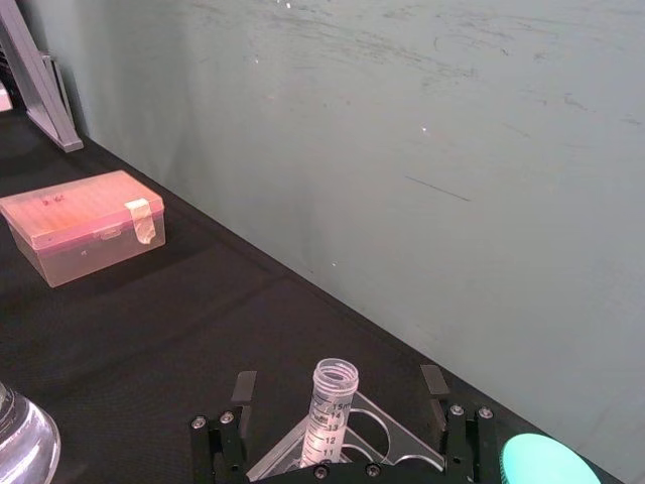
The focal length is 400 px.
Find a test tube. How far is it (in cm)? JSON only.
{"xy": [330, 408], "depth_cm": 15.9}
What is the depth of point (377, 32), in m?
0.611
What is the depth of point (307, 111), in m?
0.756
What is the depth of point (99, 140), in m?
1.421
